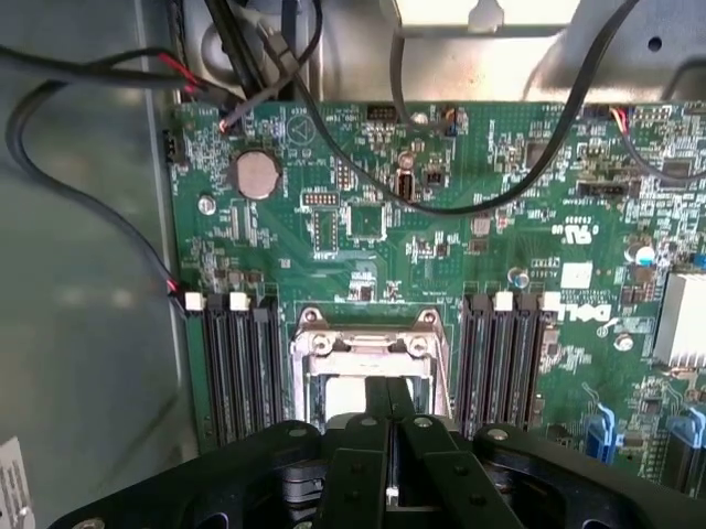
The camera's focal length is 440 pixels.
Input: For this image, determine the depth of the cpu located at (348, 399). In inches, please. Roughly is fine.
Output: 8 inches
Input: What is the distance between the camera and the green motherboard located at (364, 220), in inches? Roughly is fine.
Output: 8 inches
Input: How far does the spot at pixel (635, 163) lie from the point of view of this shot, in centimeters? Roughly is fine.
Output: 19 centimeters
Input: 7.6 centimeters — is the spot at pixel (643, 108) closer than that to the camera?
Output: no
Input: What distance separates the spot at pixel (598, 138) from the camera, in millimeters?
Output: 184 millimeters
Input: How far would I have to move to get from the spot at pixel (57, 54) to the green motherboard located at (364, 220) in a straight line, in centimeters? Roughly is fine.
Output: 12 centimeters
